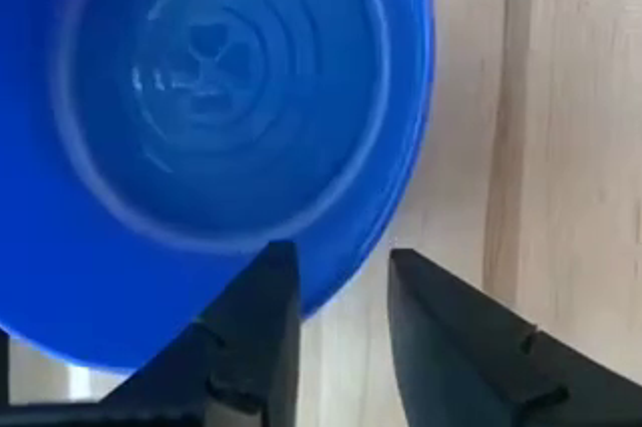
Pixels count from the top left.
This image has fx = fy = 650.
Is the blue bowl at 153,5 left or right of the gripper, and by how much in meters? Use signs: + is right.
-0.045
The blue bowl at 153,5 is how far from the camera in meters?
0.164
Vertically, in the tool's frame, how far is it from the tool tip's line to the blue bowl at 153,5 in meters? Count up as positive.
0.036
